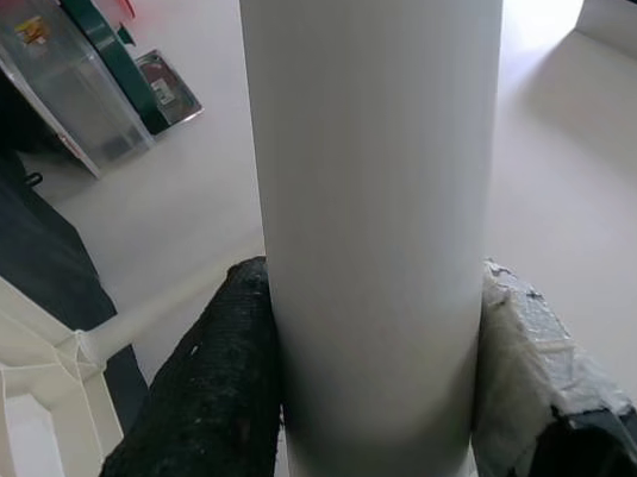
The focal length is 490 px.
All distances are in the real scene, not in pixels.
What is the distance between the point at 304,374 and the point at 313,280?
0.017m

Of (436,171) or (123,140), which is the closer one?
(436,171)

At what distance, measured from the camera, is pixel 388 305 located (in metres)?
0.063

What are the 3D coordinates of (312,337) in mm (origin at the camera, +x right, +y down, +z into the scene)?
(-1, 14, 68)

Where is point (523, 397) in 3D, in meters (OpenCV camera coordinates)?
(0.026, 0.020, 0.062)

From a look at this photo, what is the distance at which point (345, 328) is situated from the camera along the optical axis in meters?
0.065

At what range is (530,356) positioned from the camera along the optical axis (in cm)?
6.3

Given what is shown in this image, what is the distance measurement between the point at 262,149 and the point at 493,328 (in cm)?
4.2

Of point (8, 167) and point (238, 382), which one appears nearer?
point (238, 382)

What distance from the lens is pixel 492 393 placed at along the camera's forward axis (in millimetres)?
69

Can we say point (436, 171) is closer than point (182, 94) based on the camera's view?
Yes

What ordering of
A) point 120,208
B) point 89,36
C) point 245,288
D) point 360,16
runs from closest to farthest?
point 360,16 < point 245,288 < point 89,36 < point 120,208

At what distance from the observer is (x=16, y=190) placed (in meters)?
0.786

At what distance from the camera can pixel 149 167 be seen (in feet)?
3.302

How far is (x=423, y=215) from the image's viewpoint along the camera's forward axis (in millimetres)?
60

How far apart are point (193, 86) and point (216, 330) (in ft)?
3.661

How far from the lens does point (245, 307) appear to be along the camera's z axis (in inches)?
2.88

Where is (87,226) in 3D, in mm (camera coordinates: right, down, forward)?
(-447, -24, 951)

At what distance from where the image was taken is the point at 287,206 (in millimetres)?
65

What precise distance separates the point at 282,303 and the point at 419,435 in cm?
2.8

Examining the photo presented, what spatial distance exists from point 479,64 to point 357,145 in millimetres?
18

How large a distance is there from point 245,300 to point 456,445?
0.040m

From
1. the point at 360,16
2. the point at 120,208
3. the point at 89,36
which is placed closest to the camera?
the point at 360,16
